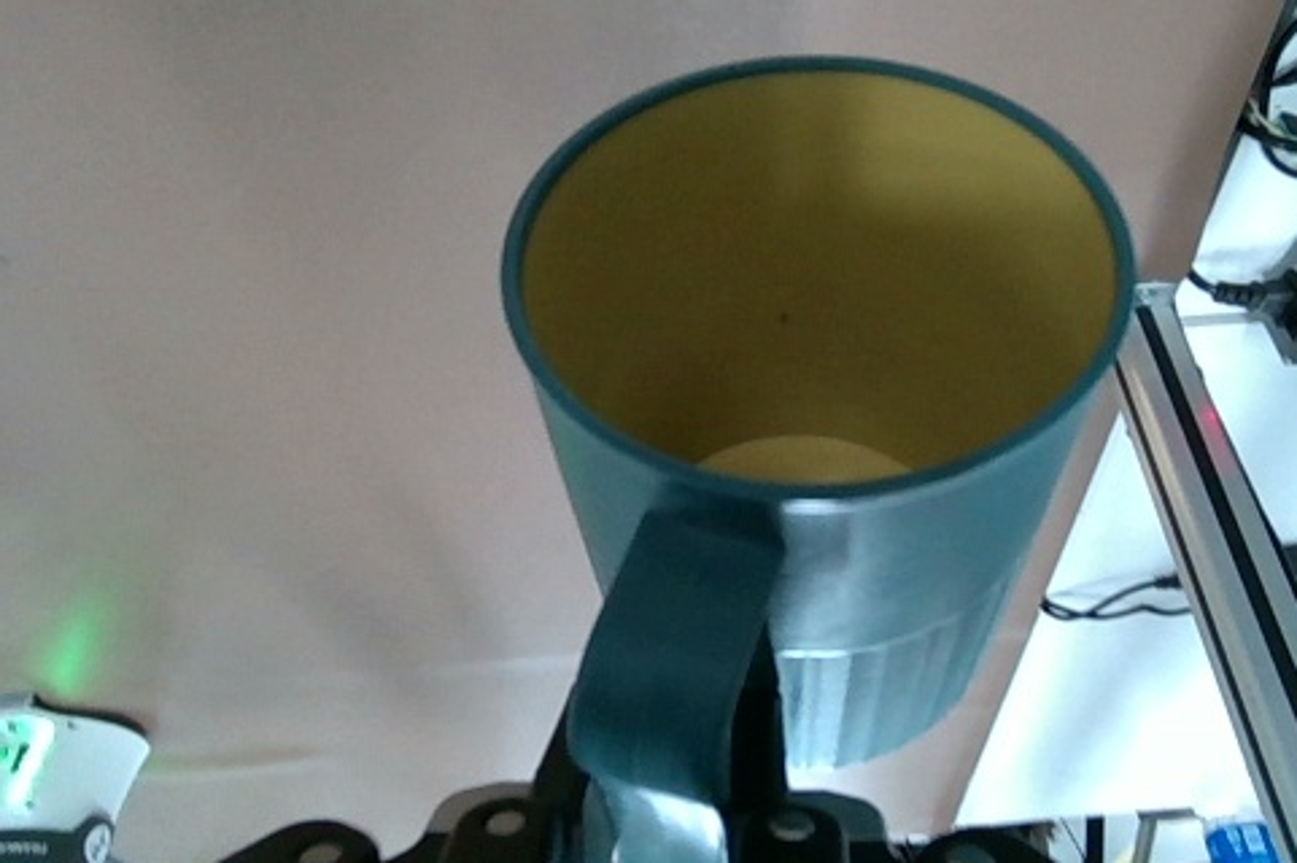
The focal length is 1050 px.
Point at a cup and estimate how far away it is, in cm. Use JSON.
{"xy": [818, 295], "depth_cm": 19.1}
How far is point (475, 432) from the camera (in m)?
0.726
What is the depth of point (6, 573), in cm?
83.0
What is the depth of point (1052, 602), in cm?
101.4
